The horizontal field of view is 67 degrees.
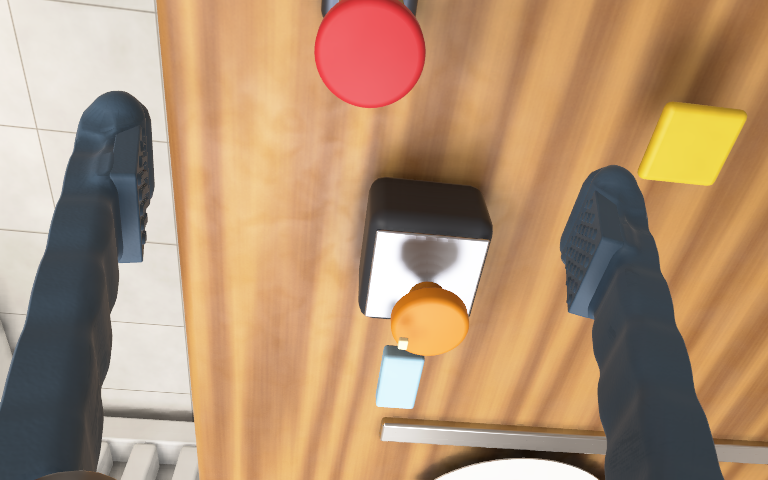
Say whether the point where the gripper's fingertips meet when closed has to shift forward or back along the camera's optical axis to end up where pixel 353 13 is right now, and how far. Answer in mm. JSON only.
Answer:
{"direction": "forward", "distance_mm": 82}

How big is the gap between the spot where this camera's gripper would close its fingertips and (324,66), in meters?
0.116

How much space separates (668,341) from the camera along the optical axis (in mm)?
116

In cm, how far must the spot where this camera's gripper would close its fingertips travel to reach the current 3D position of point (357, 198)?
28.9

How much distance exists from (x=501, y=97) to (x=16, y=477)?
0.393 m

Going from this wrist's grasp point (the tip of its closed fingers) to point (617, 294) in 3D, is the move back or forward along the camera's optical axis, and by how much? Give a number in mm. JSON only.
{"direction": "back", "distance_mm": 43}

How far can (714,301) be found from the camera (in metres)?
0.534

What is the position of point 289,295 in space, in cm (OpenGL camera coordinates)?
(-8.4, -4.9, -51.9)

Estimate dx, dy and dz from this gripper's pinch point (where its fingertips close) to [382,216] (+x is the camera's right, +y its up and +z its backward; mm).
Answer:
(3, -3, -227)

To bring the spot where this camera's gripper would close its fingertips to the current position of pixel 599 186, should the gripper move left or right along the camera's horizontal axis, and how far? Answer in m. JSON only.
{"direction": "right", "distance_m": 0.065}

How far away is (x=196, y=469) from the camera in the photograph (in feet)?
5.793

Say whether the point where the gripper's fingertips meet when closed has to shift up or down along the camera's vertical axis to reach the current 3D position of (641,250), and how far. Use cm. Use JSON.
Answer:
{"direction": "down", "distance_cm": 2.2}

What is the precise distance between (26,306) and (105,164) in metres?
1.833

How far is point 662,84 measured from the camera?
41.5cm

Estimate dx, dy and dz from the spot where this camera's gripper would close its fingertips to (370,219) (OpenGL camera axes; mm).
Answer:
(-6, -5, -235)

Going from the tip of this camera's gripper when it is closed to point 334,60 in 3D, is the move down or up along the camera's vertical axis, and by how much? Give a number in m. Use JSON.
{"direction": "up", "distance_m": 0.064}

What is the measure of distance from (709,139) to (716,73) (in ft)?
0.219

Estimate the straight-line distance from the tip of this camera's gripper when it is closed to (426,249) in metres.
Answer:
0.238

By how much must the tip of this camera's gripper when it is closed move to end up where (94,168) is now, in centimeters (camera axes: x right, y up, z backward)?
(-6.1, -0.3, 4.5)

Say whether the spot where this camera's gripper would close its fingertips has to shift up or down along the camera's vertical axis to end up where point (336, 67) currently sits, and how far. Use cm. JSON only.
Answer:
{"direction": "up", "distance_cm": 6.1}
